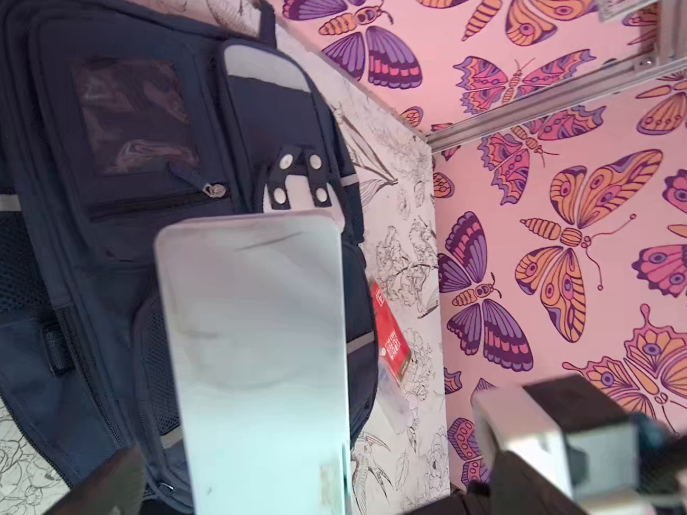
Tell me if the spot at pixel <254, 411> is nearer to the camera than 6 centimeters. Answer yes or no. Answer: No
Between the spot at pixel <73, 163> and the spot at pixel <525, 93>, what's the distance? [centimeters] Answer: 78.8 centimeters
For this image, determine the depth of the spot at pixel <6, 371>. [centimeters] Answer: 19.7 centimeters
